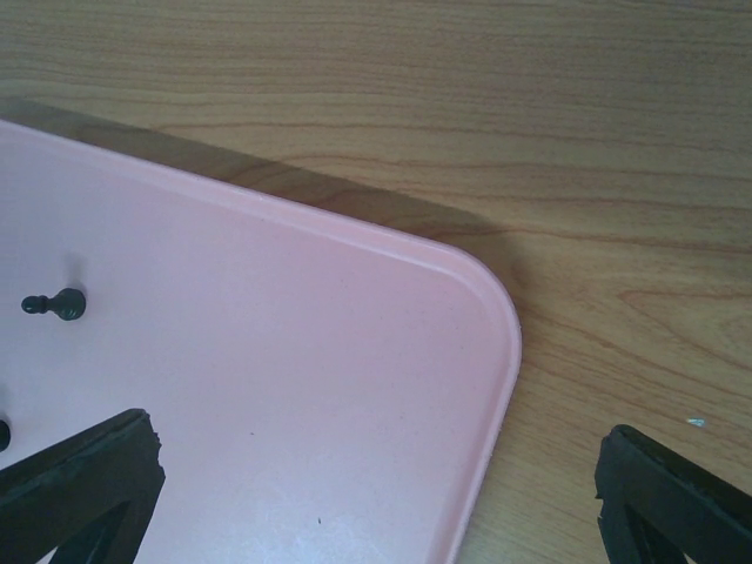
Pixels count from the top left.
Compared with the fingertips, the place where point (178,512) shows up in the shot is lower.
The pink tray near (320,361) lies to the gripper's left.
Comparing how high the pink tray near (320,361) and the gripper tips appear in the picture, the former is higher.
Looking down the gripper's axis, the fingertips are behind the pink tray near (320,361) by 7.9 cm.
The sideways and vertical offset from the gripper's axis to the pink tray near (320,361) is 2.5 cm left and 3.6 cm down.
